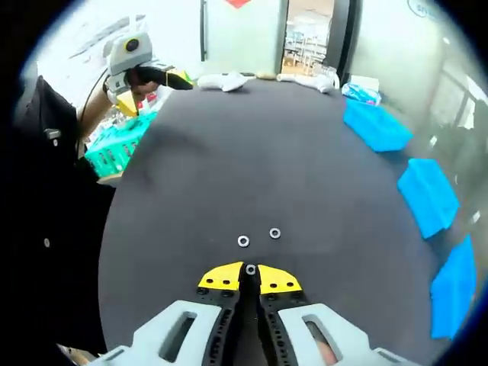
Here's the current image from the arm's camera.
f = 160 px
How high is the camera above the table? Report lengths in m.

It's 0.133 meters up.

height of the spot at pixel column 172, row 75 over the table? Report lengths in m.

It's 0.094 meters up.

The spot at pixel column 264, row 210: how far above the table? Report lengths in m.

It's 0.000 meters up.

